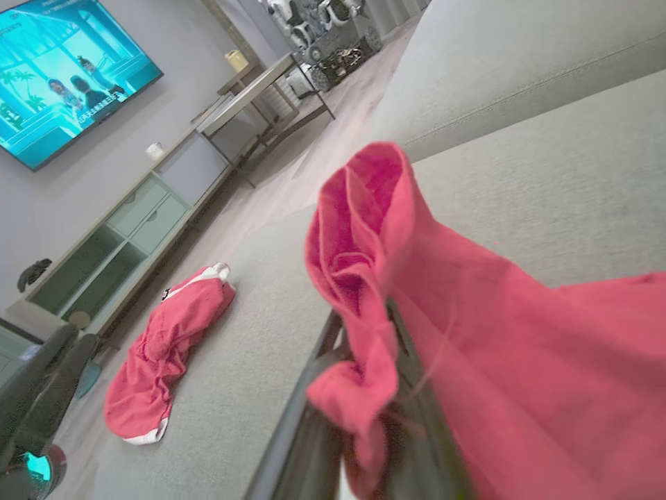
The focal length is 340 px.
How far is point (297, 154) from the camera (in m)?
2.251
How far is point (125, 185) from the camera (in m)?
2.259
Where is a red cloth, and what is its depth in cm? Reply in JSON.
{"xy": [618, 384], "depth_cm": 12.8}
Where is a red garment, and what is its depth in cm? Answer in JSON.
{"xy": [195, 303], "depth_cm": 41.9}
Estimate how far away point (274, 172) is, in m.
2.285
